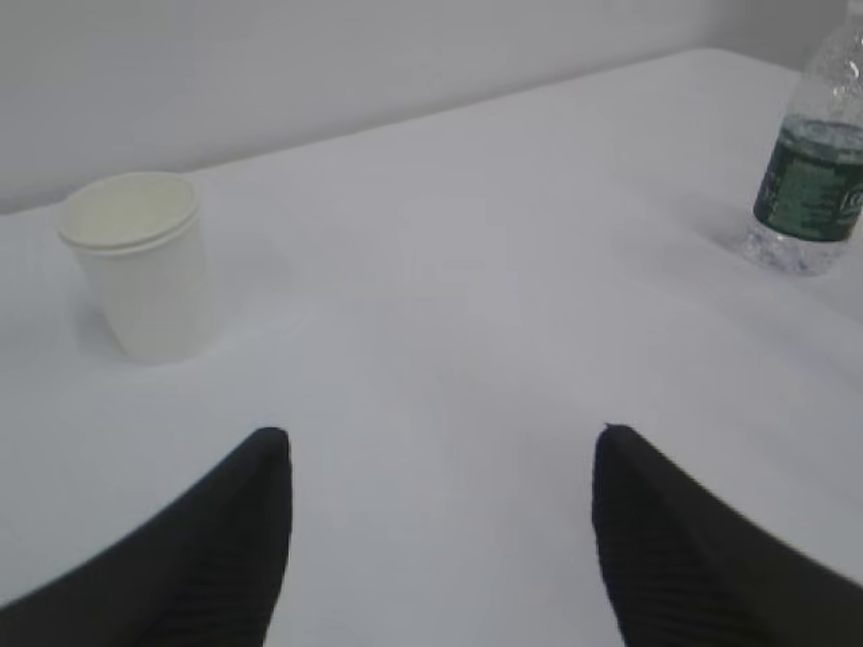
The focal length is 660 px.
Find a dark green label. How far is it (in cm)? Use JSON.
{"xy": [811, 196], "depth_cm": 39.9}
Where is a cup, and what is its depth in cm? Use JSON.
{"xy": [139, 208], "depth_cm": 37.1}
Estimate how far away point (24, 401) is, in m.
0.354
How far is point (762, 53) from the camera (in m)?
0.867
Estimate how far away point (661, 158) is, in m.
0.579
